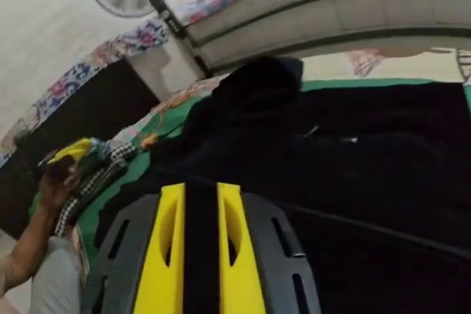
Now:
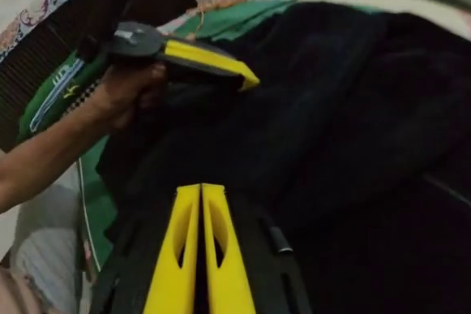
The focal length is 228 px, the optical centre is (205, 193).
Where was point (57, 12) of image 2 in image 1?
[48, 120]
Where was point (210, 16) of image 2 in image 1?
[166, 115]
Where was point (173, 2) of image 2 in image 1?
[141, 102]
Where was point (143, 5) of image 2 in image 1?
[116, 109]
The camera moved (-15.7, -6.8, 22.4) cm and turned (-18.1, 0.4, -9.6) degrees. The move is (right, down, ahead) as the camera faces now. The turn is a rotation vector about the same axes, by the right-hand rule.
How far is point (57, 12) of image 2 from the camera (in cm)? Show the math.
Match in image 1: (48, 120)
Lens distortion: too large to triangulate
Depth ≈ 92.7 cm
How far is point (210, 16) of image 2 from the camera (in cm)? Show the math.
Match in image 1: (166, 115)
Lens distortion: too large to triangulate
Depth ≈ 89.5 cm
